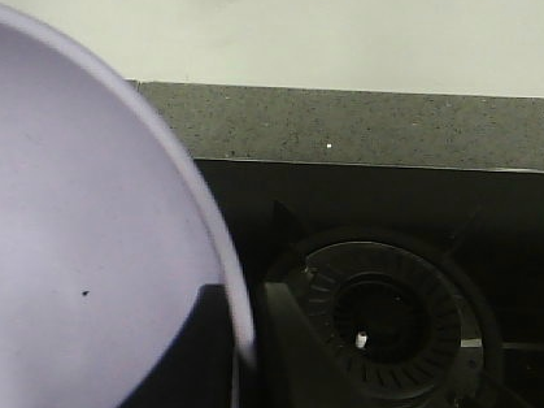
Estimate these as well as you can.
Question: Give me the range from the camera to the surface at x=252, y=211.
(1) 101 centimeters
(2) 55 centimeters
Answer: (2) 55 centimeters

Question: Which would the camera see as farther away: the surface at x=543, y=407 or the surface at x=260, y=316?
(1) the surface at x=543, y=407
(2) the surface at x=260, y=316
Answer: (1) the surface at x=543, y=407

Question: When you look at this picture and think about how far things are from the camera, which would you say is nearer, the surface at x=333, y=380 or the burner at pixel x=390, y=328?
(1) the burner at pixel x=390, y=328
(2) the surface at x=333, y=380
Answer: (2) the surface at x=333, y=380

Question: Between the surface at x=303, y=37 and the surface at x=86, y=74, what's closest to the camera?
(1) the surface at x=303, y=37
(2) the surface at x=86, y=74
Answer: (2) the surface at x=86, y=74

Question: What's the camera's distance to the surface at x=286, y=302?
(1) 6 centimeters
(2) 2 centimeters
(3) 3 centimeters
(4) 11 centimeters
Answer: (4) 11 centimeters

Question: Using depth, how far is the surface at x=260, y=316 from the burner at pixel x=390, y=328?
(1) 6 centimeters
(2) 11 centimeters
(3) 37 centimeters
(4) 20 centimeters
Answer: (3) 37 centimeters

